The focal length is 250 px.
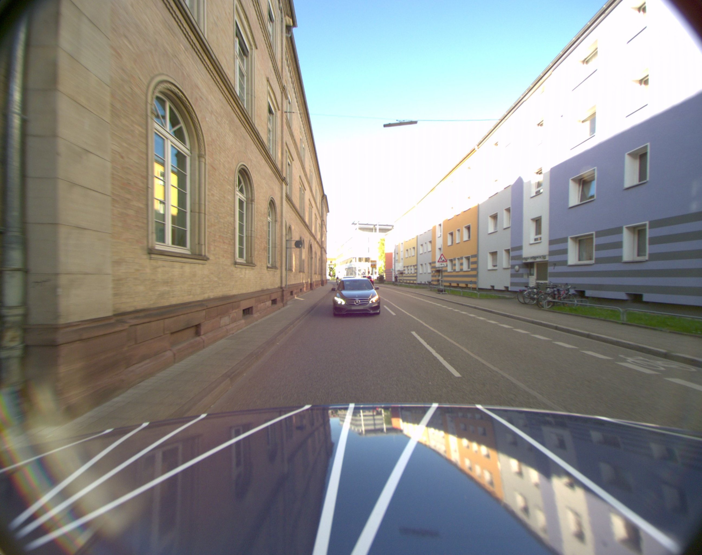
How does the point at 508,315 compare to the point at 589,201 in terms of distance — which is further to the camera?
the point at 589,201

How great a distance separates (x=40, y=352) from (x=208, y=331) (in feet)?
9.39

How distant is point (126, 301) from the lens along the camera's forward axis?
10.6 feet

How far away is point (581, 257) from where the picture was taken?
11.6m

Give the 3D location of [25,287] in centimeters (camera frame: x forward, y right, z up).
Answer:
(227, -301, -7)

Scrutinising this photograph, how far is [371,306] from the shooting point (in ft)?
31.0

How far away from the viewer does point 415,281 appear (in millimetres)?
37780

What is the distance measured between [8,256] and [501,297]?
740 inches

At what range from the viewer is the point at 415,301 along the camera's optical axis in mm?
15433

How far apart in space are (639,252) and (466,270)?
13.5 m

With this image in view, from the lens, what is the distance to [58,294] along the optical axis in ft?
7.89

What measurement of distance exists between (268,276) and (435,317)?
262 inches

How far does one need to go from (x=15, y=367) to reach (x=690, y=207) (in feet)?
47.7

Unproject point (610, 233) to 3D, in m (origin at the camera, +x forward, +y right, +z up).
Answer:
(9.82, 10.29, 1.87)

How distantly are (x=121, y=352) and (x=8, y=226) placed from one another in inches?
64.5

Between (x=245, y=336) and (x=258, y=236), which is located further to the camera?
(x=258, y=236)

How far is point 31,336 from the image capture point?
2.28 m

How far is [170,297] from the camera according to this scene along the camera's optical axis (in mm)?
4082

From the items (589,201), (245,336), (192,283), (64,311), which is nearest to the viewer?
(64,311)

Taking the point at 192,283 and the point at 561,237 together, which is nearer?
the point at 192,283

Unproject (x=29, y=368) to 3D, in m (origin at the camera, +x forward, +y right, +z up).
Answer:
(2.17, -2.84, -0.78)

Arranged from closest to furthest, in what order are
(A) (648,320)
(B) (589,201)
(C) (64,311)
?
(C) (64,311), (A) (648,320), (B) (589,201)

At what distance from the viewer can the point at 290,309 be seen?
1148cm
